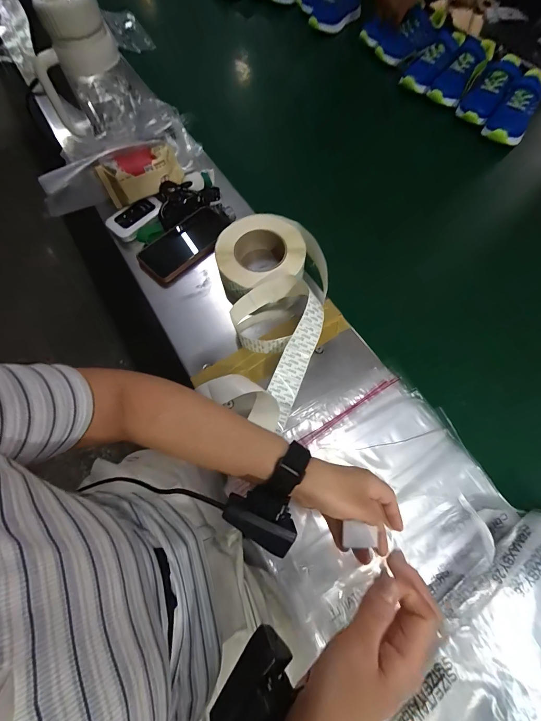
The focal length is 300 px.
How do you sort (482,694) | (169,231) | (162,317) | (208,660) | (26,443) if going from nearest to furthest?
1. (26,443)
2. (482,694)
3. (208,660)
4. (162,317)
5. (169,231)

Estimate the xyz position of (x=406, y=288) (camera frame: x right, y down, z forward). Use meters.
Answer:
(0.439, -0.232, 0.959)

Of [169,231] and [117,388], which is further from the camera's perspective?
[169,231]

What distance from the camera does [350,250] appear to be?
3.007ft

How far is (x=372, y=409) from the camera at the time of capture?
1.294 ft

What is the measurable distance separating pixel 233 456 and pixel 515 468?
0.754 metres

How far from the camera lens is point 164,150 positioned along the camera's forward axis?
0.507 metres

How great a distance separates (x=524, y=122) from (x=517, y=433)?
2.215ft

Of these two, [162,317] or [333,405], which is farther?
[162,317]

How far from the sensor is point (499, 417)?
733 mm

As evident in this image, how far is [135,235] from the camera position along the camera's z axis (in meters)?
0.504

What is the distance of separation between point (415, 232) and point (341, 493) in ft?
2.764

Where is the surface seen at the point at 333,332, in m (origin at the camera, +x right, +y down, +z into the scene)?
(0.095, -0.043, 0.447)

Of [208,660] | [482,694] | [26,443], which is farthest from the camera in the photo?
[208,660]

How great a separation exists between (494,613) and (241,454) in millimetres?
278

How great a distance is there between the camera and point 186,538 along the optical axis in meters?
0.360

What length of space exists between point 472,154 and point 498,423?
0.659 m

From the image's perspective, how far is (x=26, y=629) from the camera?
0.150 m

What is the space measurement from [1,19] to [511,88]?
46.42 inches

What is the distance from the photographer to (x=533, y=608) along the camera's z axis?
0.271 meters

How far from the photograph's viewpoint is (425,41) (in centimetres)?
73.6

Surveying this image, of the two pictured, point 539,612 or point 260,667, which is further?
point 539,612

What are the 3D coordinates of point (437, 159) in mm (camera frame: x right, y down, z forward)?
(425, -511, 758)
